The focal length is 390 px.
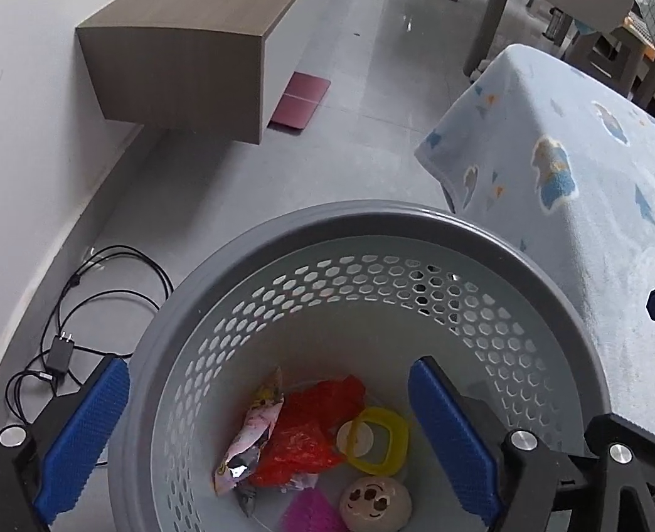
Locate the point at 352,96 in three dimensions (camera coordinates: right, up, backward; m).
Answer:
(0.083, 0.476, -1.018)

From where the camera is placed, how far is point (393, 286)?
0.855 ft

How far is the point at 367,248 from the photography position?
22.6cm

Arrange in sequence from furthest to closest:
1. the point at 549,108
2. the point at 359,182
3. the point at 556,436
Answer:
the point at 359,182 > the point at 549,108 > the point at 556,436

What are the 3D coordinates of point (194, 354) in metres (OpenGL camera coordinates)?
(-0.066, -0.045, -0.181)

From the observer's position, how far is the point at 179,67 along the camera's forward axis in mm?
487

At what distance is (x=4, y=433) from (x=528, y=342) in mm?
264

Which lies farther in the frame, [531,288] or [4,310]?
[4,310]

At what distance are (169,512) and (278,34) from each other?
593mm

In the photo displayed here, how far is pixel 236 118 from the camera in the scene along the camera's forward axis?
563 mm

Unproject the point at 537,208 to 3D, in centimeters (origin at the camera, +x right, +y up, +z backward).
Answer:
(20.1, 5.1, -32.3)

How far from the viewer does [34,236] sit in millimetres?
485

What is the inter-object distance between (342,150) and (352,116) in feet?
0.482

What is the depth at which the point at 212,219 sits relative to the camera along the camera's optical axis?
0.738 metres

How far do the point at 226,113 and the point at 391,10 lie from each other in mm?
1410

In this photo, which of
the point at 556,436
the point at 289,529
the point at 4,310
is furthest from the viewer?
the point at 4,310

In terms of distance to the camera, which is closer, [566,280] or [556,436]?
[556,436]

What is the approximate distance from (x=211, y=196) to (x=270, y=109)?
243 millimetres

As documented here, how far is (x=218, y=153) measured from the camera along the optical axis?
828 mm

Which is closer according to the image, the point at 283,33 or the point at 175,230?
the point at 283,33

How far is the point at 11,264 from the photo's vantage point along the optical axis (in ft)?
1.452

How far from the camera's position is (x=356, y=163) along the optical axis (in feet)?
2.888

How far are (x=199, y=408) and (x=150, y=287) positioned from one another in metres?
0.493
